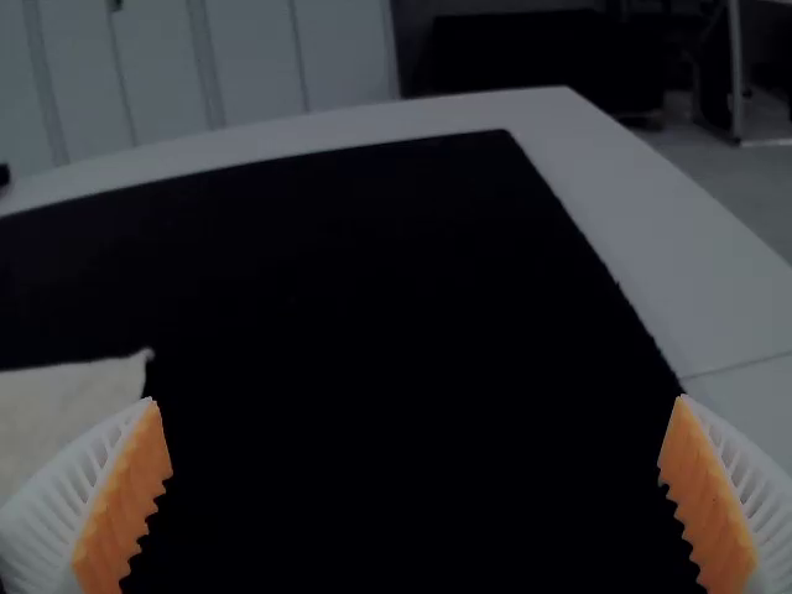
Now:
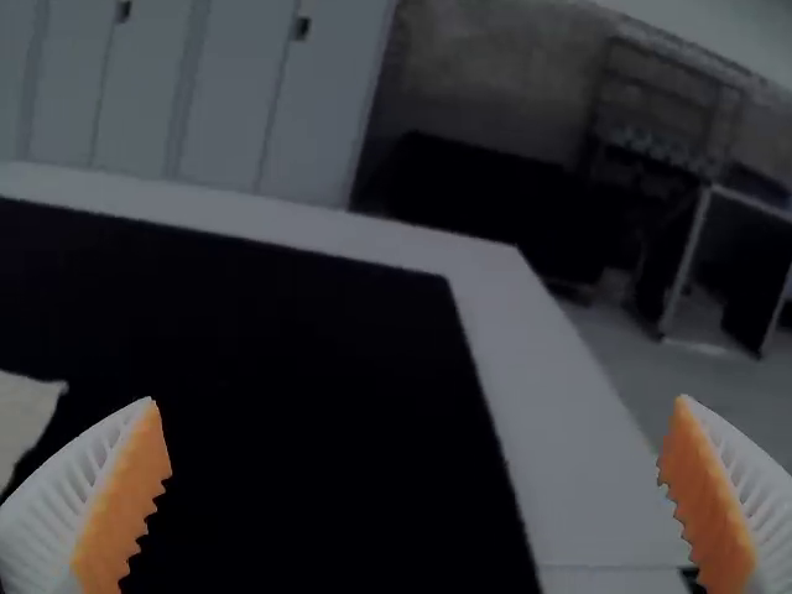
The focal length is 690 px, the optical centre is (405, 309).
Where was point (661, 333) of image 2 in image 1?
[737, 138]
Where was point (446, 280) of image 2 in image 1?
[508, 133]
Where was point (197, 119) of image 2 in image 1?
[226, 68]
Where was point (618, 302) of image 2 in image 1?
[688, 120]
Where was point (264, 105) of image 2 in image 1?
[287, 34]
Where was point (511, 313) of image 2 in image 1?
[581, 148]
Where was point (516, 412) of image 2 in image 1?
[612, 240]
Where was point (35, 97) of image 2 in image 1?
[58, 107]
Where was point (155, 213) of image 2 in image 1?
[204, 162]
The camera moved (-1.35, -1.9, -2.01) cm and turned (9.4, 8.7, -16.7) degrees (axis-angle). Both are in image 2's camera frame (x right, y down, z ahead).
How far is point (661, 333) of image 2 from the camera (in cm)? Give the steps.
In image 1: (737, 138)
Lens distortion: too large to triangulate
Depth by eye: about 351.1 cm
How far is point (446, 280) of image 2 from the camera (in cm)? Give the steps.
In image 1: (508, 133)
Lens distortion: too large to triangulate
Depth by eye: about 90.8 cm
